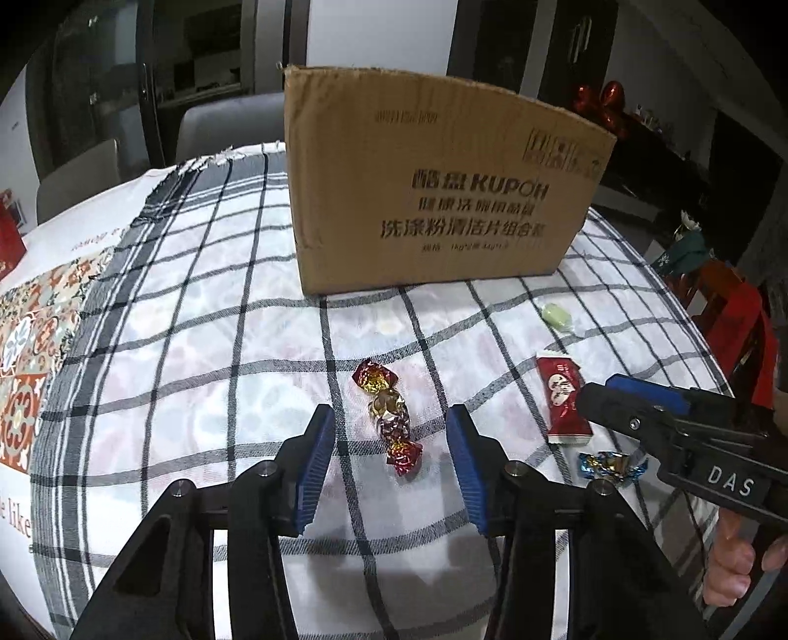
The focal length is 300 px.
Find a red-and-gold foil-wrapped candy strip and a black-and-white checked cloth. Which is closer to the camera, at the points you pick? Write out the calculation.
Red-and-gold foil-wrapped candy strip: pixel (387, 407), depth ≈ 14.5 cm
Black-and-white checked cloth: pixel (203, 358), depth ≈ 17.0 cm
Comparison: 14.5 < 17.0
Closer: red-and-gold foil-wrapped candy strip
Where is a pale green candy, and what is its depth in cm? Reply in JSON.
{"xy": [559, 318], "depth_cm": 21.4}
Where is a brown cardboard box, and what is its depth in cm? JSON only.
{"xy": [419, 178], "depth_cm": 15.4}
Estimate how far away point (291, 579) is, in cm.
10.0
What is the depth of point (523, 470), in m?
0.071
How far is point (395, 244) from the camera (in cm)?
19.0
